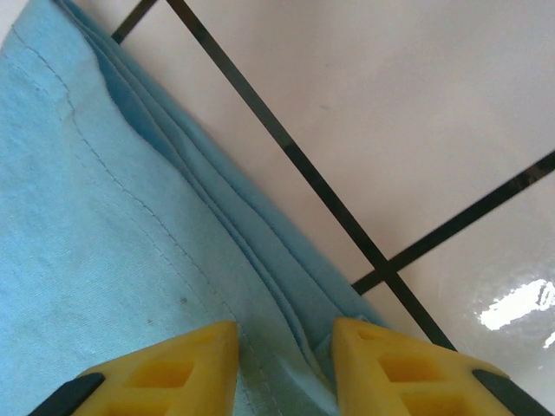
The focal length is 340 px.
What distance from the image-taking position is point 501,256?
0.082 meters

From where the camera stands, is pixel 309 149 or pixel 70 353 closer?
pixel 309 149

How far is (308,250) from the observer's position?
3.64 inches

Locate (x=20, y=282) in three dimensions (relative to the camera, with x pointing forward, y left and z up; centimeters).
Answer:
(11.6, 8.8, -2.4)

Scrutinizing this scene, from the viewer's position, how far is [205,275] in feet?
0.315

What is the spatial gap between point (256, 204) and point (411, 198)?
1.59 inches

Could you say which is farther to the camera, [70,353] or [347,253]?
[70,353]

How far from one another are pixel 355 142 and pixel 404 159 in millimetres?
13

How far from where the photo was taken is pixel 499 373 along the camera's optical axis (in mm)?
62

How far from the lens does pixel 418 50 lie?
8.1 cm

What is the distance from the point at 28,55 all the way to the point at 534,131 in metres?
0.139

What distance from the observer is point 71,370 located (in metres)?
0.117

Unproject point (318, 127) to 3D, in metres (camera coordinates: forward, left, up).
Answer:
(0.089, -0.011, 0.022)

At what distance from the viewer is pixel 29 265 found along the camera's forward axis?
11.4 cm

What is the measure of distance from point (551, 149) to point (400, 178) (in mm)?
33

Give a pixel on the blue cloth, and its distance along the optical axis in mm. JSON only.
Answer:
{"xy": [130, 217], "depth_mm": 100}

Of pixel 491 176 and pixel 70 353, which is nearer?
pixel 491 176

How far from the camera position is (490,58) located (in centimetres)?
7.8
